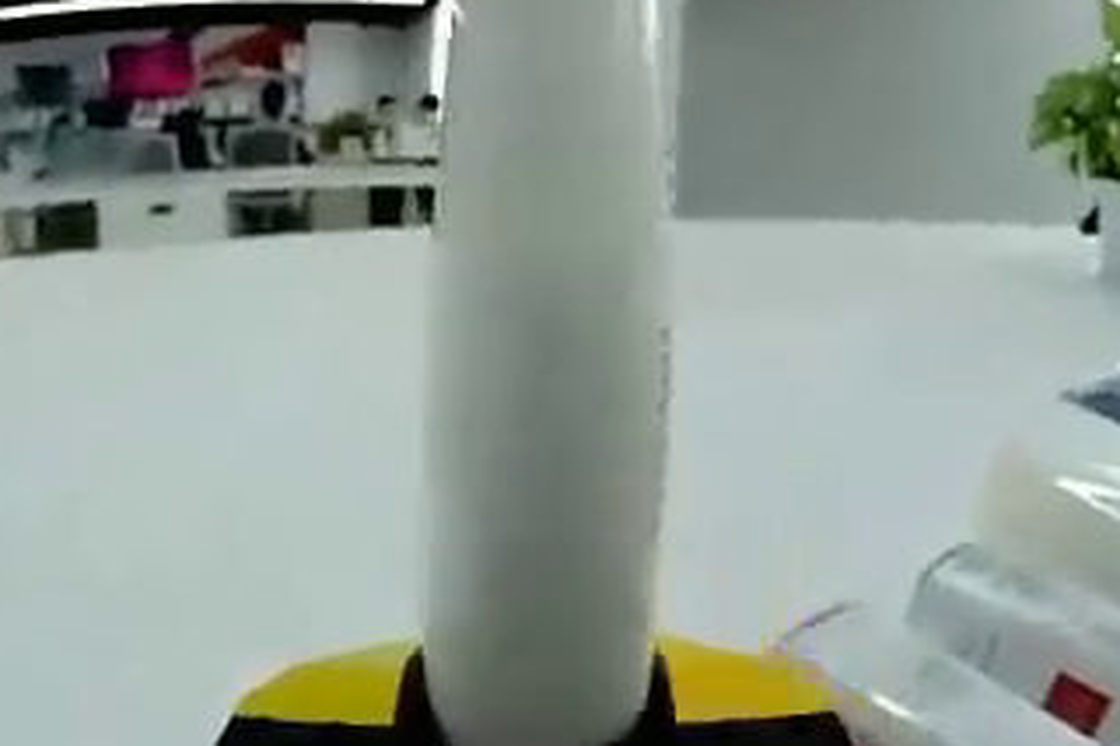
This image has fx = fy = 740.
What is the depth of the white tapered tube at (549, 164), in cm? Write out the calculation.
Actual size ≈ 2.5 cm
Edge pixels: (443, 163), (663, 166)
Apparent size = √((663 − 443)² + (166 − 163)²) = 220 px
Depth = focal length × actual size / apparent size = 740 × 2.5 / 220 = 8.4 cm
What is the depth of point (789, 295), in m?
0.592
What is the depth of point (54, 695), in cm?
13.5
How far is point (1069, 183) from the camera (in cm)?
199.4
